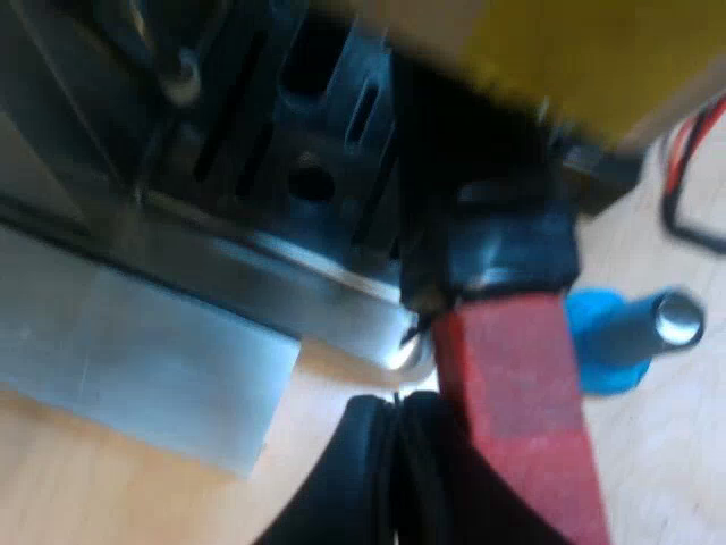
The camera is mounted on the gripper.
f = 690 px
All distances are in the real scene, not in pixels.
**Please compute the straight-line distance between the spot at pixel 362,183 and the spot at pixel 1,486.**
Roughly 18.3 centimetres

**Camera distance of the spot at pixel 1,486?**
Roughly 27.0 centimetres

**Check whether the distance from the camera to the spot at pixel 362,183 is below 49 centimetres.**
Yep

